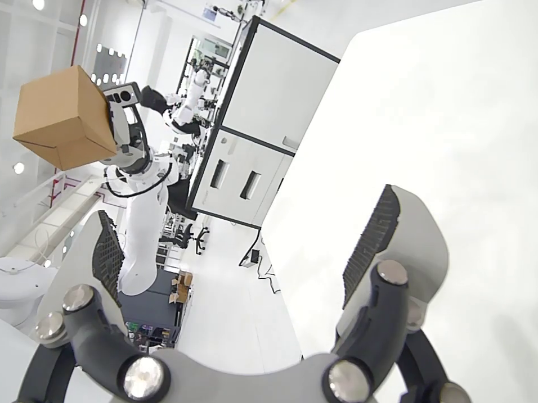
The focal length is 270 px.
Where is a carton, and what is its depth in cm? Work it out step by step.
Position in the image: (62, 127)
Edges: (47, 76), (74, 167)
Apparent size = √((74 − 47)² + (167 − 76)²) = 95 px
Actual size ≈ 11.1 cm
Depth = focal length × actual size / apparent size = 270 × 11.1 / 95 = 31.5 cm
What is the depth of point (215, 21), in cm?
531.6
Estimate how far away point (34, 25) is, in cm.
380.7
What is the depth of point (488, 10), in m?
0.32
